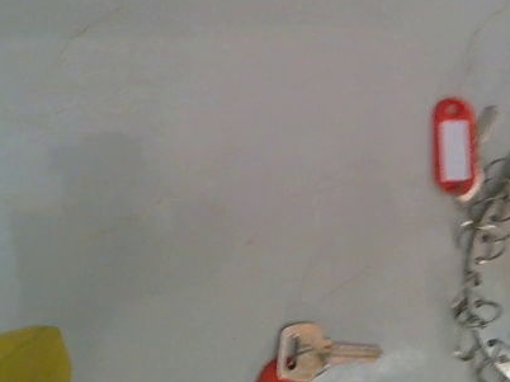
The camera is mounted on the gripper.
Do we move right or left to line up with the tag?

right

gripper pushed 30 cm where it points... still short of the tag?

no

